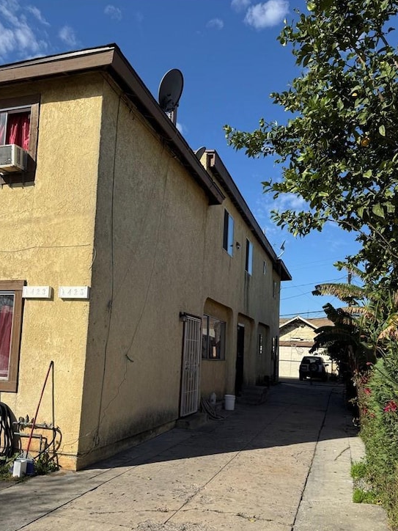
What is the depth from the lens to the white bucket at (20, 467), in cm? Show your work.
Edges: (19, 458), (19, 478)
Actual size parallel to the image plane ≈ 27.3 cm
Apparent size = 478 - 458 = 20 px
Focal length ≈ 450 px
Depth = focal length · actual size / apparent size = 450 · 27.3 / 20 = 614.2 cm
